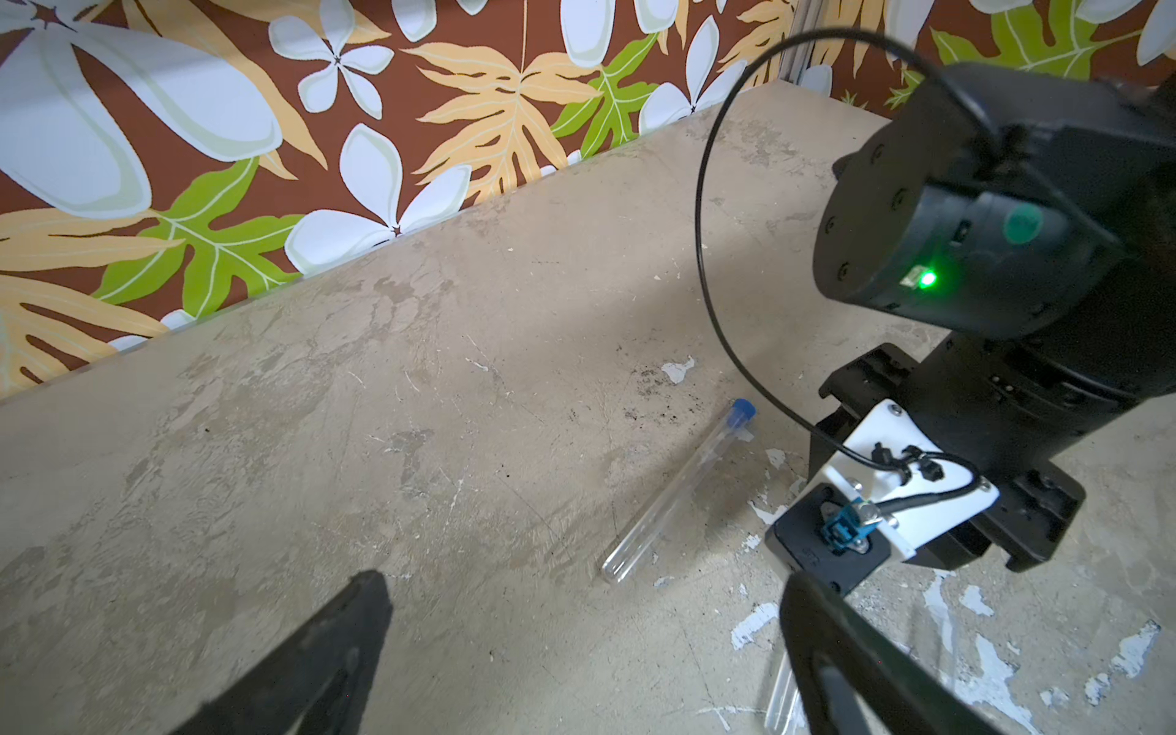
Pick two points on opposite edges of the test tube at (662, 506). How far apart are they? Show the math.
Physical size ≈ 15.7 cm
Edge pixels: (606, 579), (747, 400)
Size in the image = sqrt((747 - 606)^2 + (579 - 400)^2) = 228 px
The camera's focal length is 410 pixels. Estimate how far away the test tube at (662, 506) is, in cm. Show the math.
Distance = focal length * physical size / size in the image = 410 * 15.7 / 228 = 28.2 cm
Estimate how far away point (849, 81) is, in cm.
68.9
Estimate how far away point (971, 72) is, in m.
0.114
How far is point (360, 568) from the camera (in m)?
0.268
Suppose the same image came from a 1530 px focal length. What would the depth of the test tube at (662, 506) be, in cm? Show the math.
Distance = focal length * physical size / size in the image = 1530 * 15.7 / 228 = 105.4 cm
